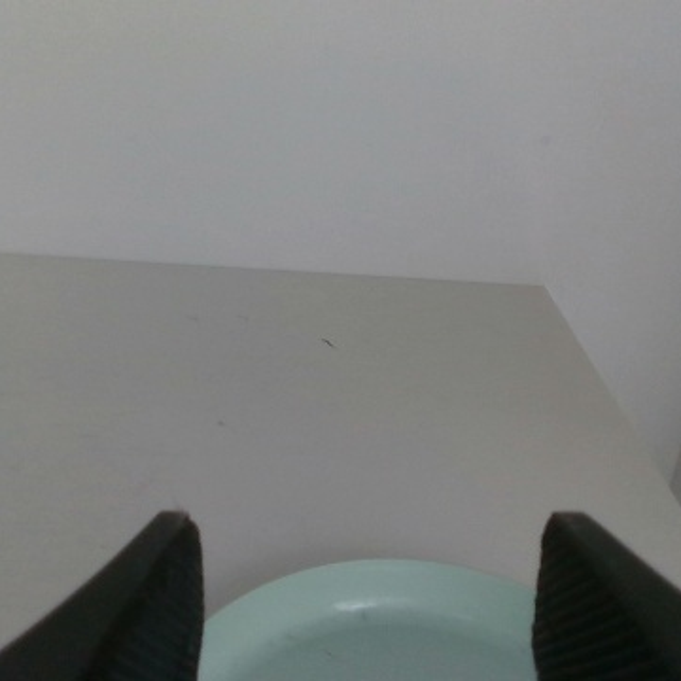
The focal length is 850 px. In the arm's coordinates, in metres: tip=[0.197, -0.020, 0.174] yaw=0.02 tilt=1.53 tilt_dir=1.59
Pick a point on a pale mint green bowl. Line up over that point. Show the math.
Pale mint green bowl: pixel (396, 621)
Where the gripper would land: below the picture
Gap right in the picture ≈ 0.024 m
Gap up in the picture ≈ 0.168 m
Picture right, in the arm's axes = (cos(yaw), sin(yaw)) = (cos(0.02), sin(0.02)) = (1.000, 0.020)
Picture up, in the arm's axes = (-sin(yaw), cos(yaw)) = (-0.020, 1.000)
Move = gap right × picture right + gap up × picture up = 0.024 × (1.000, 0.020) + 0.168 × (-0.020, 1.000) = (0.021, 0.168) m
New position = tip + move = (0.197, -0.020) + (0.021, 0.168) = (0.218, 0.148) m
Length of the move = √(0.021² + 0.168²) = 0.169 m
Lined up before the move (within 0.02 m)? 0.169 ≥ 0.02, so no
